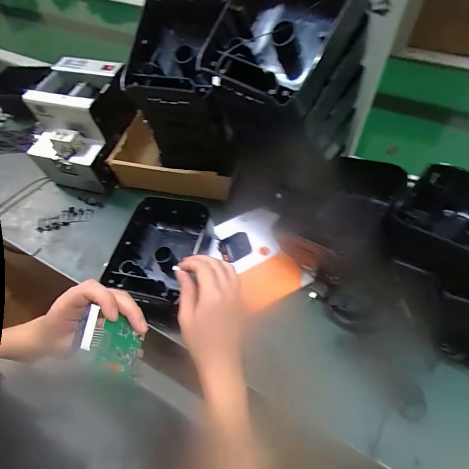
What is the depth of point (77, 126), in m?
0.480
